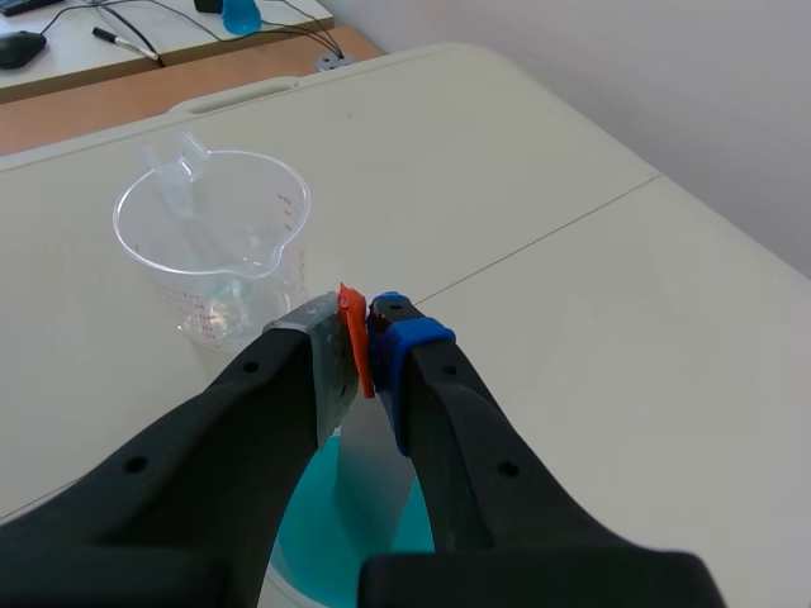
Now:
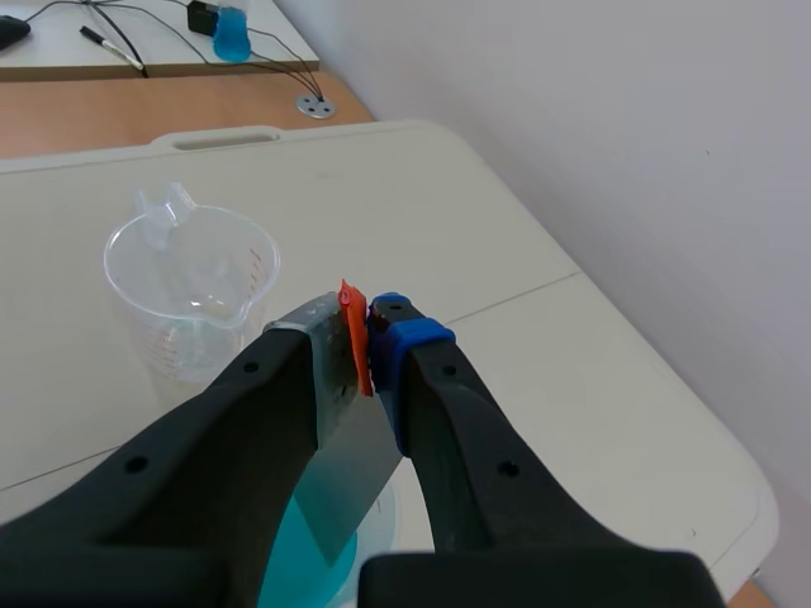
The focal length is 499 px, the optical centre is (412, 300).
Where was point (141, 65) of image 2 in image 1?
[155, 55]
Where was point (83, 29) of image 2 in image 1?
[95, 31]
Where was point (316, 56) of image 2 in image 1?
[329, 13]
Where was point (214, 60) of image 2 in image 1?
[227, 36]
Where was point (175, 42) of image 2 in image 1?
[186, 26]
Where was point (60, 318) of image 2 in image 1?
[95, 304]
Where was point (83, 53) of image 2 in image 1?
[98, 55]
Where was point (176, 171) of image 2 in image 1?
[195, 137]
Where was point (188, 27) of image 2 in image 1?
[195, 8]
